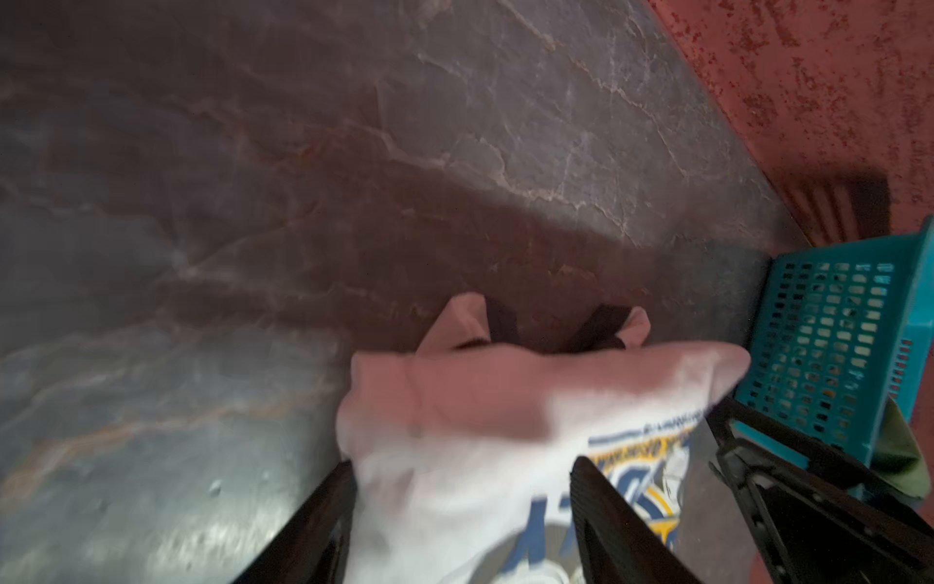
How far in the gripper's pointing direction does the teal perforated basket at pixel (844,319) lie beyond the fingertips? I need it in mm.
201

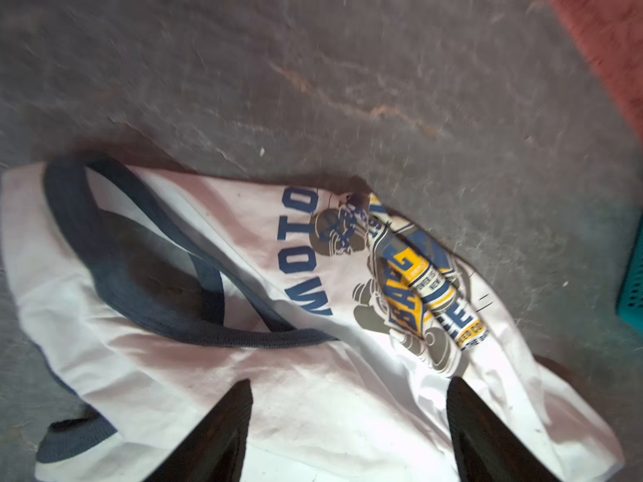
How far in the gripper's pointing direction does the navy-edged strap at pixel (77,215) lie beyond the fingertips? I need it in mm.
68

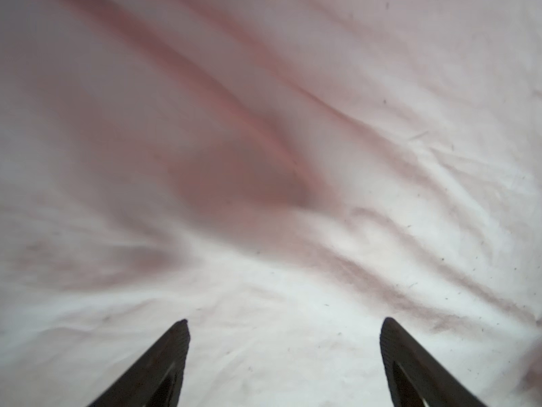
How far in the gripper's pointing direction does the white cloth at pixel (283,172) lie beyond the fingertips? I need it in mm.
67

